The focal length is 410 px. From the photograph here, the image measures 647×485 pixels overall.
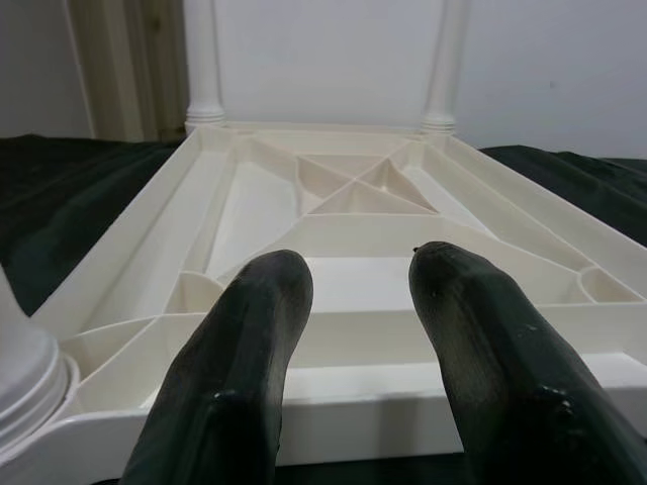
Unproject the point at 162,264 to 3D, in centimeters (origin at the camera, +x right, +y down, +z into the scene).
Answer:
(-10.5, 1.5, 25.9)

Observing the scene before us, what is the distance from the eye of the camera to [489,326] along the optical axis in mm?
66

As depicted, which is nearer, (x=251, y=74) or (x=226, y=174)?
(x=226, y=174)

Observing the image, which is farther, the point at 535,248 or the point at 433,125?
the point at 433,125

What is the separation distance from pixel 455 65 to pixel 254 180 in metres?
0.343

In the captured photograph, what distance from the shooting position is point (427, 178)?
0.462 meters

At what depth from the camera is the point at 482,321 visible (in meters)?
0.068

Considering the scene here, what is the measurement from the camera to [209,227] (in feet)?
0.977

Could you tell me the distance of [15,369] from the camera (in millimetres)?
112

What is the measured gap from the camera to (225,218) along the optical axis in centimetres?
32.3

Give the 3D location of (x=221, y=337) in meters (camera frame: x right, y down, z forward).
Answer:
(-0.016, 0.015, 0.064)

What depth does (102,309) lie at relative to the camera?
8.02 inches

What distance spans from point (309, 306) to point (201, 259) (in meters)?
0.171

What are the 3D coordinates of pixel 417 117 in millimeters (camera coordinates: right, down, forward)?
(128, -177, 590)

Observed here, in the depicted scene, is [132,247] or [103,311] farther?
[132,247]

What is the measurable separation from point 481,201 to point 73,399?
343 millimetres

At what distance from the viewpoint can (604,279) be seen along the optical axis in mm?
226

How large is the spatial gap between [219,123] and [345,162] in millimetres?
207

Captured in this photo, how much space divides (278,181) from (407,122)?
0.269m

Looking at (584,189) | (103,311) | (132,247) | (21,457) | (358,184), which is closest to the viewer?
(21,457)

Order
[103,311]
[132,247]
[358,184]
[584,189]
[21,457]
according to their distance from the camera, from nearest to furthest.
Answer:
[21,457] → [103,311] → [132,247] → [358,184] → [584,189]

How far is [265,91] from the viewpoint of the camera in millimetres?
550
